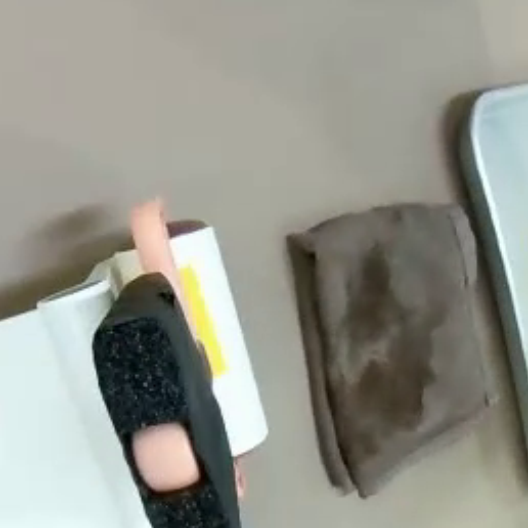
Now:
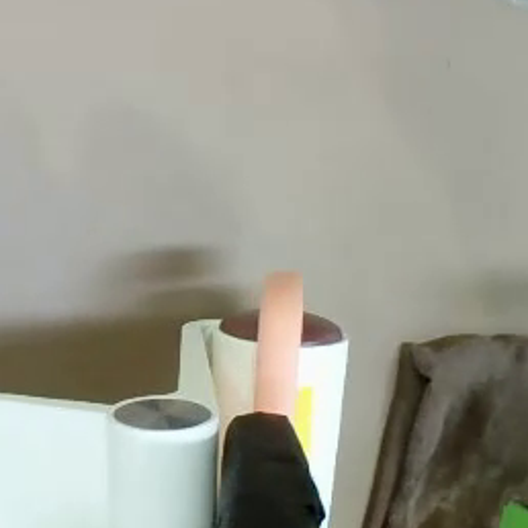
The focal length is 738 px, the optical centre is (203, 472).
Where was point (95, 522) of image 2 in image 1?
[60, 389]
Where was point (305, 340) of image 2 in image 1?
[174, 234]
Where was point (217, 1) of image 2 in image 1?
[45, 30]
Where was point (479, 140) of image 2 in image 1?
[296, 60]
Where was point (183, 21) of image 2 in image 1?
[25, 53]
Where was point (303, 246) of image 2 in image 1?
[174, 183]
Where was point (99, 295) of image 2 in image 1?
[29, 260]
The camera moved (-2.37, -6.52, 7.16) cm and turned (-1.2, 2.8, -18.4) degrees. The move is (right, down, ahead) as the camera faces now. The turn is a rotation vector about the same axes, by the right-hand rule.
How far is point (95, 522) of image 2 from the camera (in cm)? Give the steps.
Match in image 1: (60, 389)
Lens distortion: small
With the camera's turn undone = (60, 389) rotated by (1.2, -2.8, 18.4) degrees = (59, 325)
Disparity in y = 325 - 522 = -197 px
Pixels from centre = 325 - 472 = -147 px
Depth = (focal length · move down - pixels from centre · move ahead) / disparity = (738 · (-6.52) - (-147) · 7.16) / (-197) = (-4811.76 - (-1052.52)) / (-197) = -3759.24 / (-197) = 19.1 cm
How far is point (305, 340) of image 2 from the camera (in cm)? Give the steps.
Match in image 1: (174, 234)
Lens distortion: too large to triangulate
Depth by eye ≈ 22.7 cm
